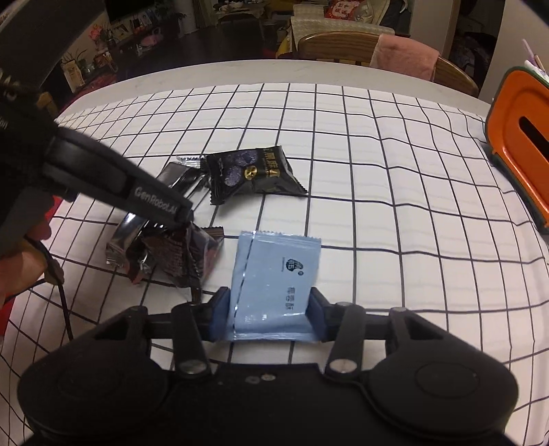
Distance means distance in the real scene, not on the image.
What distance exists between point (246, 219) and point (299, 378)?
161 millimetres

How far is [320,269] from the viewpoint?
0.180m

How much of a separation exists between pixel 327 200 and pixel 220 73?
0.325 meters

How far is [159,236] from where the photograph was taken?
15.5 cm

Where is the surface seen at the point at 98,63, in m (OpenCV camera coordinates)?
(-1.866, -1.876, 1.851)

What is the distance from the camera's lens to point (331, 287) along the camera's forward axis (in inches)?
6.76

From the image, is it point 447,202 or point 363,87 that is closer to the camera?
point 447,202

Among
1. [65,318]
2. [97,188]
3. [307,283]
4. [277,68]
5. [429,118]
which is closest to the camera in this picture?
[97,188]

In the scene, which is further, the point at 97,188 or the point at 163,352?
the point at 163,352

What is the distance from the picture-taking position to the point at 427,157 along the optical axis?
9.20 inches

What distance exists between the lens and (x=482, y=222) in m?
0.187

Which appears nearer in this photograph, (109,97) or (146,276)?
(146,276)

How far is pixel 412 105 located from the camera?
28.7 cm

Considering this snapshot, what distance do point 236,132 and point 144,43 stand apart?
360.6 centimetres

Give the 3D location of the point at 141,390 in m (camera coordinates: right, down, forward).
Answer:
(-0.028, 0.035, 0.044)

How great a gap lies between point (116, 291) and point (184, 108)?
10.26 inches

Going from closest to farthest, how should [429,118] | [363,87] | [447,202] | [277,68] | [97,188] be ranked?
[97,188] → [447,202] → [429,118] → [363,87] → [277,68]

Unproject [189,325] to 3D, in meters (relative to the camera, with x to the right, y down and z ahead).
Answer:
(-0.027, 0.030, 0.079)

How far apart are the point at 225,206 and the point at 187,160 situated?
0.062 metres

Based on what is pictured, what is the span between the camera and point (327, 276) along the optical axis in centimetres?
17.6

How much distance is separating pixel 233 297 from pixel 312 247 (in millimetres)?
57

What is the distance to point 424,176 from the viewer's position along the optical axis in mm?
220

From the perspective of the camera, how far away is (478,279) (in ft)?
0.524
